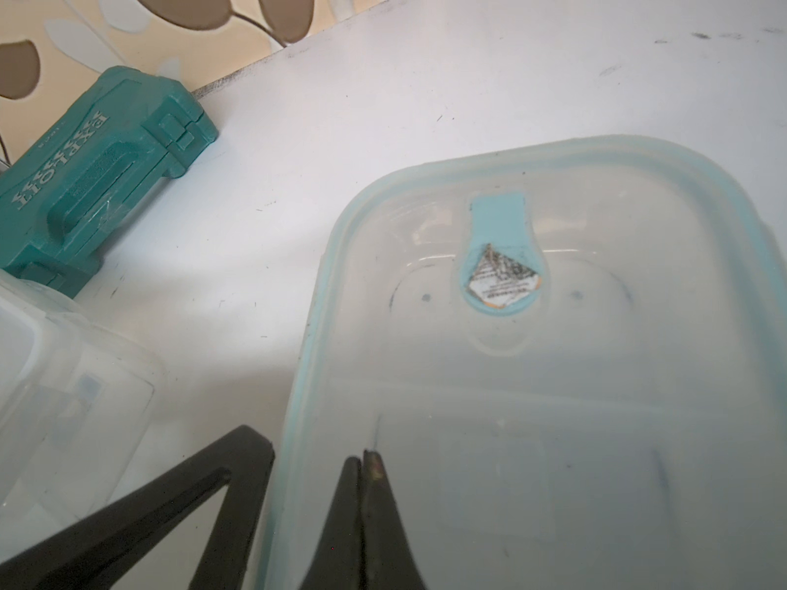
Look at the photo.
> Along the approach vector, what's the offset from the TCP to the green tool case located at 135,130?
27.4 centimetres
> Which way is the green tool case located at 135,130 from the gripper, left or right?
left
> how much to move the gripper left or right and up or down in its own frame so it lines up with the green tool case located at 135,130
21.1 centimetres left; 7.5 centimetres up
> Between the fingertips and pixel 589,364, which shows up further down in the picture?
the fingertips
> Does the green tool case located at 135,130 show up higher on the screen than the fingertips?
yes
